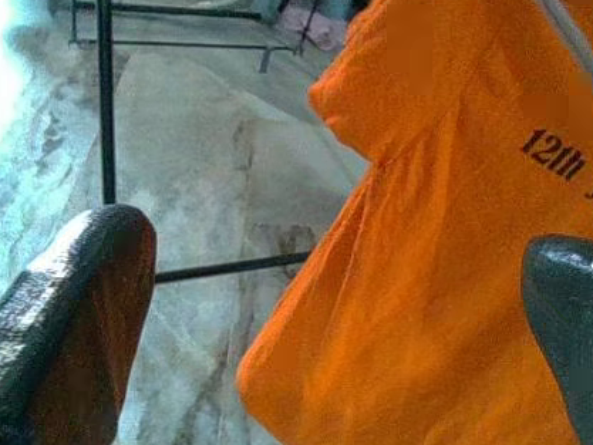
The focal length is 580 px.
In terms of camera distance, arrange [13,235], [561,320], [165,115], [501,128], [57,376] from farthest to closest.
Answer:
[165,115], [13,235], [501,128], [561,320], [57,376]

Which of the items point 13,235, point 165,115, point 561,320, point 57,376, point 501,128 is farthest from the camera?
point 165,115

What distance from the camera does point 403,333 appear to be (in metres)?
0.53

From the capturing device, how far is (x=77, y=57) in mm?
1228

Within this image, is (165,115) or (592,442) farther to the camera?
(165,115)

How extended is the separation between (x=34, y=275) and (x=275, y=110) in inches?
49.53

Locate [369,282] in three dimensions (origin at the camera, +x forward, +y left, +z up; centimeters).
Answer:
(51.8, -6.5, -5.4)

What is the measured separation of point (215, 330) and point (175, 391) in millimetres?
115

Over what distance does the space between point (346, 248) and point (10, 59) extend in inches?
37.79

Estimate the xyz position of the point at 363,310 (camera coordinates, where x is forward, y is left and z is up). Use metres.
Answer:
(0.536, -0.062, -0.082)

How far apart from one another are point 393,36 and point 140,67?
3.229 feet

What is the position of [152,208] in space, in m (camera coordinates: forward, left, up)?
(1.015, 0.251, 0.025)

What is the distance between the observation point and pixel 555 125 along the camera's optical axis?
15.61 inches

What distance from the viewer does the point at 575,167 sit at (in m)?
0.41

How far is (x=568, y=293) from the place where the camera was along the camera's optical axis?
87 millimetres

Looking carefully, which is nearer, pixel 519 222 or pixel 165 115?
pixel 519 222

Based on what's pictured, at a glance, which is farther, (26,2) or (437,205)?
(26,2)

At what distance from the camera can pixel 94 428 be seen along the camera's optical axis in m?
0.08

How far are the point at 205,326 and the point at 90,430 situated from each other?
841 millimetres

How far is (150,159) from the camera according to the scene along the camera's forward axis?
3.582 feet

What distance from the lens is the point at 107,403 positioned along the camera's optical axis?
0.08m

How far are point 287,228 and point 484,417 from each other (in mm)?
583

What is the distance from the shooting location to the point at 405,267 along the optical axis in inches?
19.42
